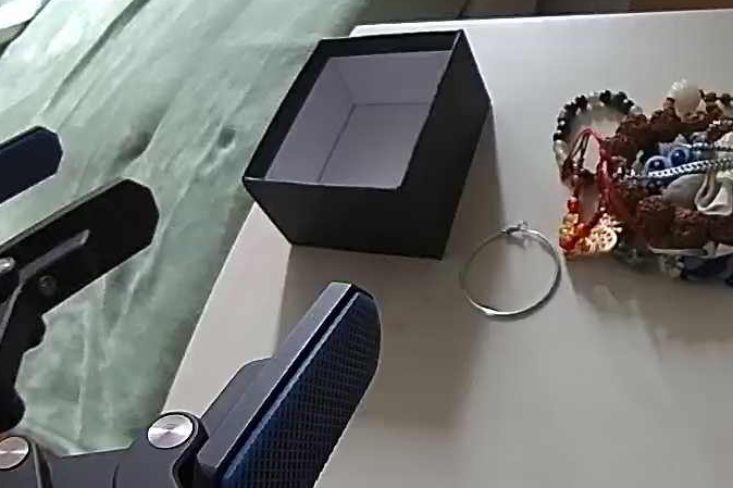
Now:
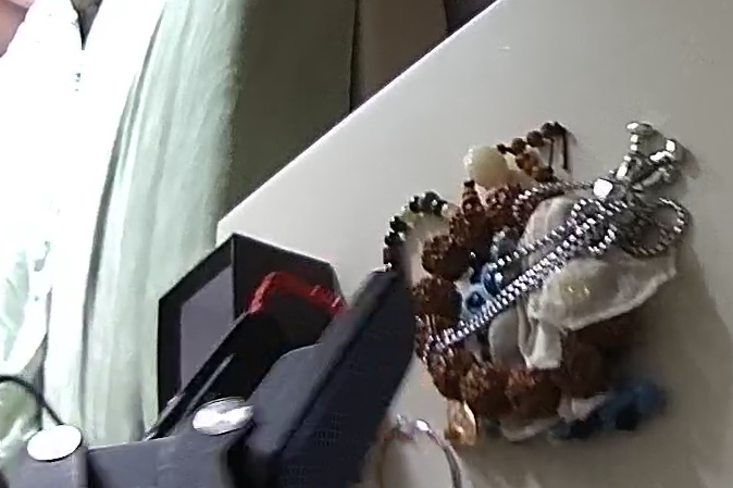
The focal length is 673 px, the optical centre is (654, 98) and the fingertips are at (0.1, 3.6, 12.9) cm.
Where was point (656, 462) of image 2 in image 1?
out of view
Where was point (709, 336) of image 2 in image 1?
out of view
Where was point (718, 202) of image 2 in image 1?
out of view
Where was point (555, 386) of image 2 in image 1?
[709, 231]
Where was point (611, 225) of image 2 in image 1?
out of view
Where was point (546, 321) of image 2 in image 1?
out of view
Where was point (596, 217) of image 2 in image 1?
out of view
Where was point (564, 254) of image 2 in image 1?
out of view
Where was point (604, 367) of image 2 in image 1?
out of view
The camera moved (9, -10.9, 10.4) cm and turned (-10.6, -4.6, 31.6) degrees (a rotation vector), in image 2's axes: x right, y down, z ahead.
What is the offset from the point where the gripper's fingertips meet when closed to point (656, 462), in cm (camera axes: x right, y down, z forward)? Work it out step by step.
Match in image 1: out of view, so can't triangulate
Estimated depth ~ 18.5 cm
Right of the camera ~ 0.1 cm
Down from the camera ~ 11.2 cm
Offset = (right, down, depth) - fingertips = (0.1, 11.2, 18.5) - (0.1, 3.6, 12.9) = (0.0, 7.6, 5.6) cm
Between the fingers? no
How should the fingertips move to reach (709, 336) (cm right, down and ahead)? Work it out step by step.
Match in image 1: out of view, so can't triangulate
Estimated depth ~ 19.3 cm
Right of the camera ~ 1.7 cm
Down from the camera ~ 7.1 cm
Offset = (right, down, depth) - fingertips = (1.7, 7.1, 19.3) - (0.1, 3.6, 12.9) = (1.6, 3.5, 6.4) cm
Between the fingers? no
